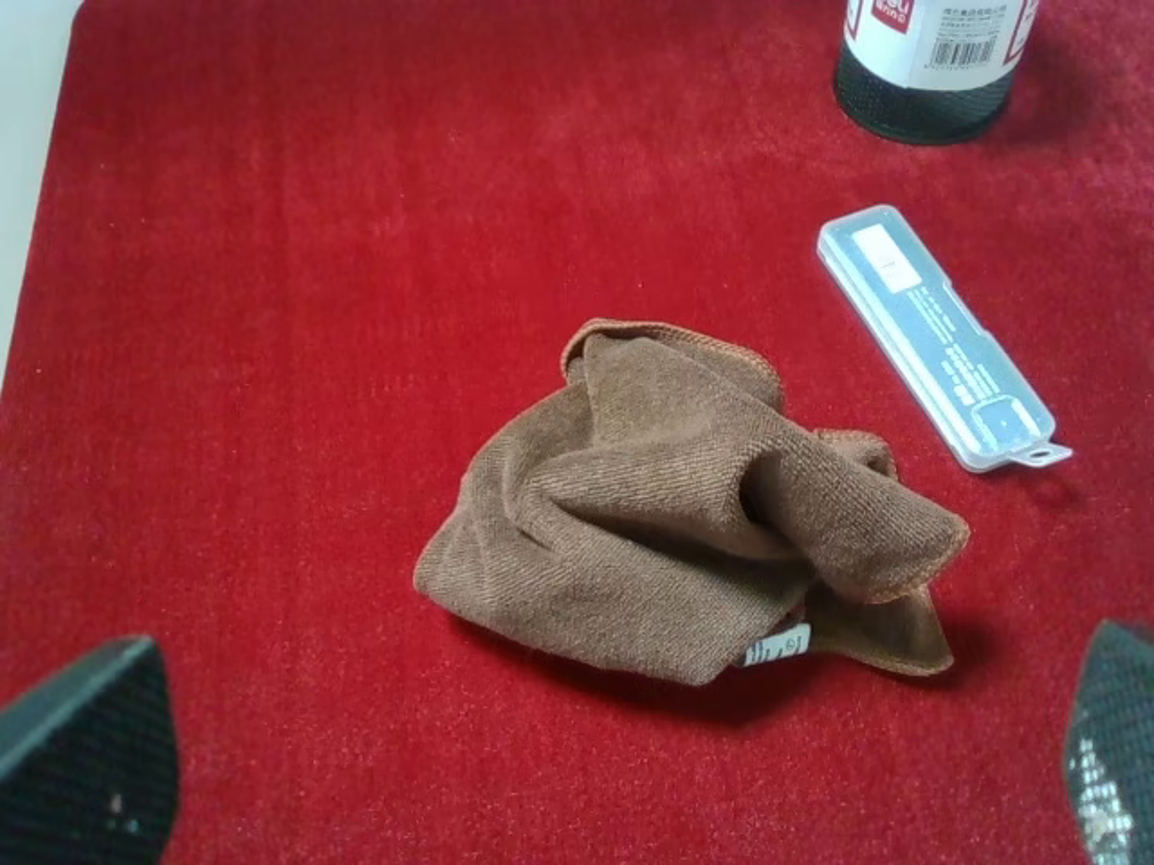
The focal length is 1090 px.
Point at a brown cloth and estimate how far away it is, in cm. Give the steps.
Location: (651, 518)
Edge pixels: (480, 451), (927, 581)
Span in the image = sqrt((927 - 480)^2 + (581 - 451)^2) = 466 px
Physical span ≈ 14.9 cm
Distance from the camera = focal length * physical span / span in the image = 1090 * 14.9 / 466 = 34.9 cm
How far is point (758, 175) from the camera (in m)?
0.523
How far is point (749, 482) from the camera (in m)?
0.319
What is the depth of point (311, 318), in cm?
49.0
